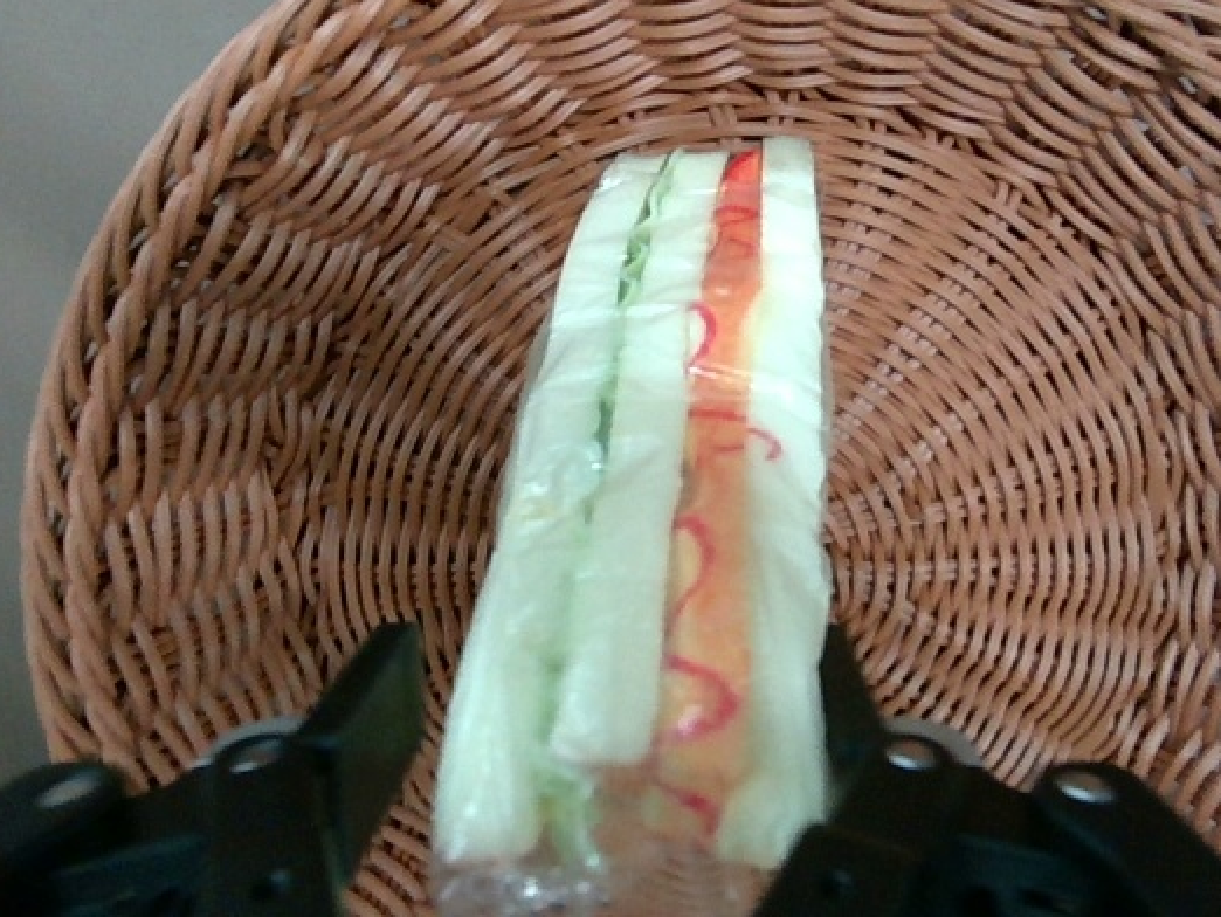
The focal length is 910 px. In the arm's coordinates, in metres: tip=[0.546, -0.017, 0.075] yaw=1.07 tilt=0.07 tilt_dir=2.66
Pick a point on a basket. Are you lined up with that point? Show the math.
Basket: pixel (1128, 291)
Spot straight below the gripper: (617, 658)
Offset right in the picture ≈ 0.119 m
Offset up in the picture ≈ 0.064 m
Picture right, in the arm's axes = (cos(yaw), sin(yaw)) = (cos(1.07), sin(1.07)) = (0.480, 0.877)
Picture up, in the arm's axes = (-sin(yaw), cos(yaw)) = (-0.877, 0.480)
Move = offset right * picture right + offset up * picture up = 0.119 * (0.480, 0.877) + 0.064 * (-0.877, 0.480) = (0.001, 0.135) m
Target = tip + move = (0.546, -0.017) + (0.001, 0.135) = (0.547, 0.118) m
Distance to move = sqrt(0.001^2 + 0.135^2) = 0.135 m
Lined up (within 0.02 m)? 0.135 >= 0.02, so no
